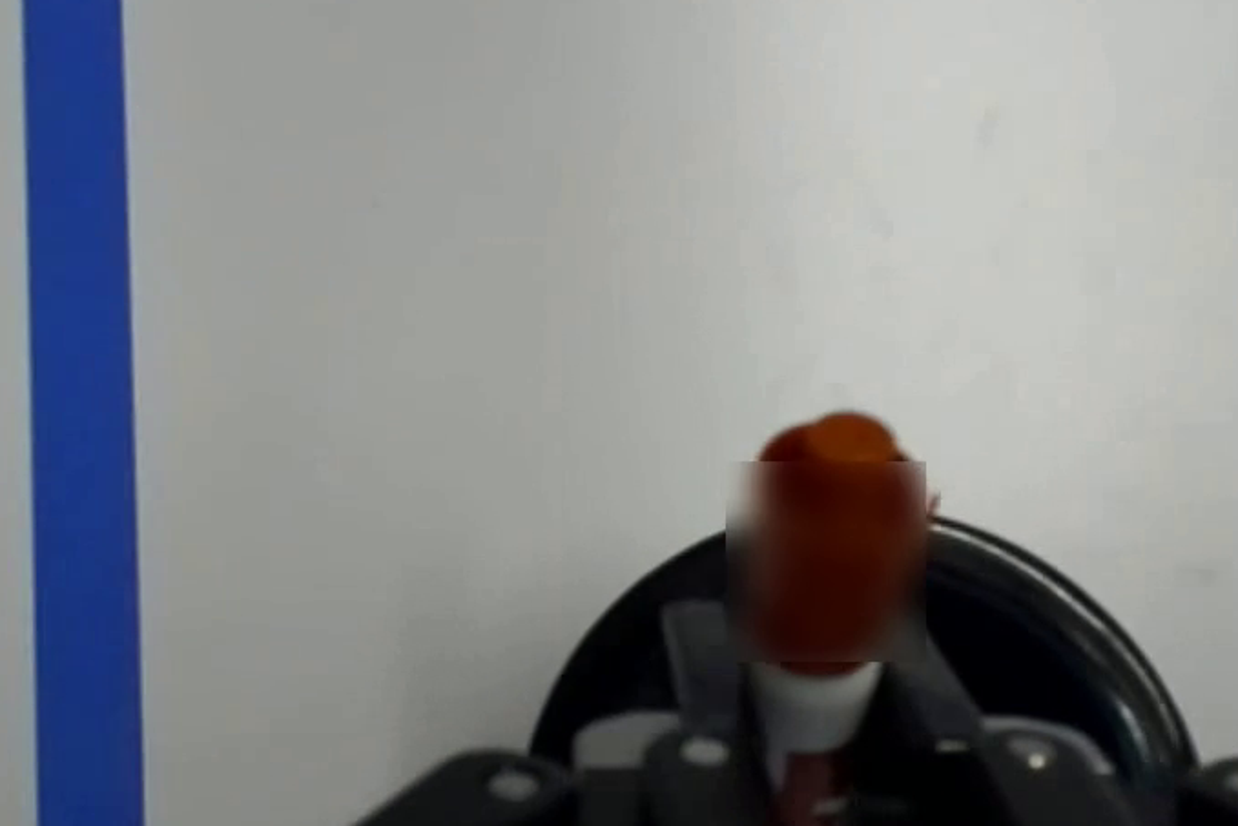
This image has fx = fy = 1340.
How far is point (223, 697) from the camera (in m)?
0.297
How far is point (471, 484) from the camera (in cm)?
30.0
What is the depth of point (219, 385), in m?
0.305
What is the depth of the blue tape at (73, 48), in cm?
30.8
